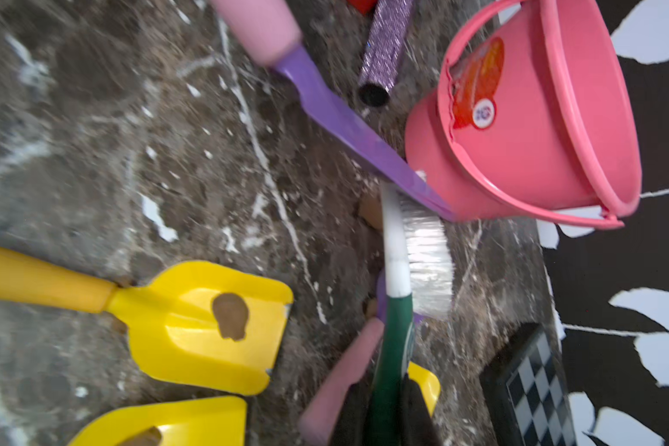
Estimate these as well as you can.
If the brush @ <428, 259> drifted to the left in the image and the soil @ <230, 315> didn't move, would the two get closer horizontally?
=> yes
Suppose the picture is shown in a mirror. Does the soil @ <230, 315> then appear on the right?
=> yes
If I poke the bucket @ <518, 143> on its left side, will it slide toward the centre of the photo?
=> no
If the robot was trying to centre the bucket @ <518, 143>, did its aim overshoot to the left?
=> yes
